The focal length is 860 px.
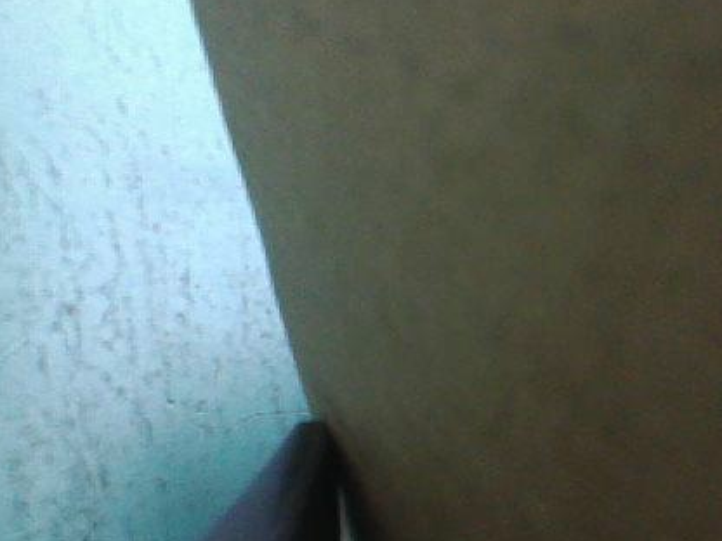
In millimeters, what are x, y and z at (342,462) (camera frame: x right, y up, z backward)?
(-2, -25, -115)

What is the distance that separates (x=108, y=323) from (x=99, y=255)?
0.025m

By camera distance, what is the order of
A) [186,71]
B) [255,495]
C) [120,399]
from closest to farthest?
[255,495] < [120,399] < [186,71]

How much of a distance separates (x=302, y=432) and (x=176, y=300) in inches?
8.31

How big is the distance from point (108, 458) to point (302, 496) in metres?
0.212

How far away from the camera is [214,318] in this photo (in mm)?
317

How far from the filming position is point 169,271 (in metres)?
0.318

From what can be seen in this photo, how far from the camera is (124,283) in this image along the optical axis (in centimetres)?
31.2

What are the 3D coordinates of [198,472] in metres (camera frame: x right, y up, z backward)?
(-0.054, -0.068, -0.296)

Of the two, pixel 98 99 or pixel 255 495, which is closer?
pixel 255 495

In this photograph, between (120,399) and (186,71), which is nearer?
(120,399)

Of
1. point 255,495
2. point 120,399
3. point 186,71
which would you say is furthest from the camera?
point 186,71

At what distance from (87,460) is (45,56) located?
0.504ft

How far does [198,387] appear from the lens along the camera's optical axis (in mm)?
306

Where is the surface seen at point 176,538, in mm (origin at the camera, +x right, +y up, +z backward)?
(-59, -87, -286)

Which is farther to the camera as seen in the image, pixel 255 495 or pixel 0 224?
pixel 0 224

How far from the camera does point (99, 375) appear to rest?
0.979 ft

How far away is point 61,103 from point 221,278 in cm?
8.9

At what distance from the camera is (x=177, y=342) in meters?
0.310

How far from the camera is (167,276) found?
0.317m

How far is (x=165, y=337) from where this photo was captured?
12.17 inches

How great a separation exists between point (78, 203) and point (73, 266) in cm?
2.4

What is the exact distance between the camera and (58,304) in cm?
30.3
